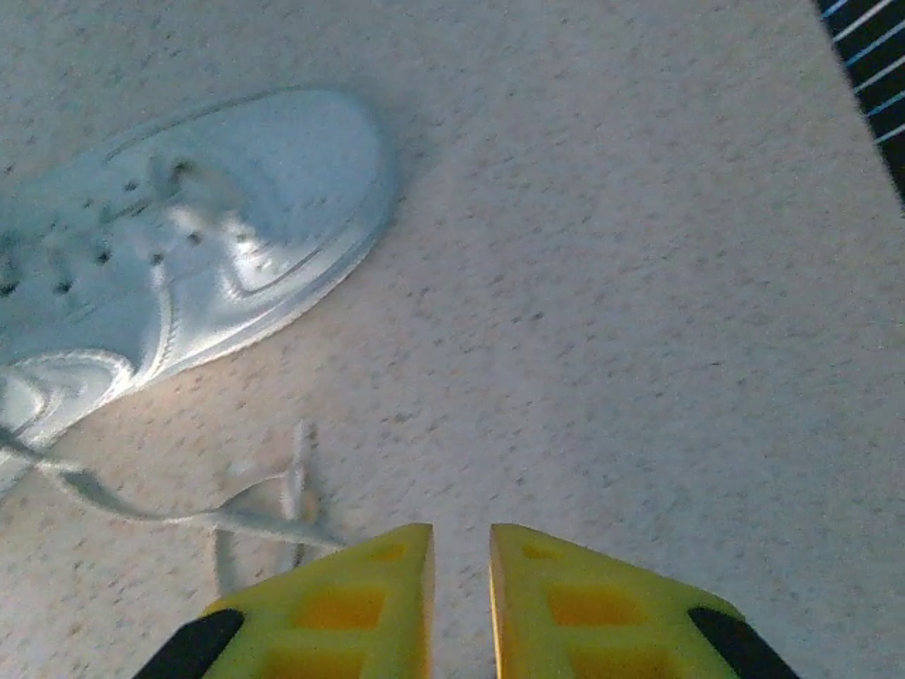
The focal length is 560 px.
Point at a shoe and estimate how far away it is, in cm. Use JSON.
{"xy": [164, 251], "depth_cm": 16.7}
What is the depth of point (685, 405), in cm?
28.5
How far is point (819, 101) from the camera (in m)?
0.349
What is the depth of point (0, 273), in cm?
13.8
